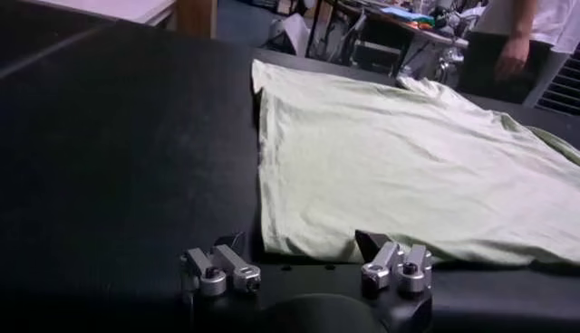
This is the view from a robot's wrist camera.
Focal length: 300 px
Operator: Depth of the surface at (x=434, y=60) from the viewer? (Unit: m) Format: JSON
Robot: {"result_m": 1.701}
Operator: distance from camera to the surface at (x=261, y=229)? (Unit: m) Format: JSON
Robot: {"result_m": 0.236}
Operator: Find the distance between the surface at (x=348, y=111) and the camera. (Unit: m) Format: JSON
Robot: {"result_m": 0.457}
Operator: Which would the camera see as farther away: the surface at (x=453, y=297) or the surface at (x=410, y=200)? Format: JSON
Robot: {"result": "surface at (x=410, y=200)"}
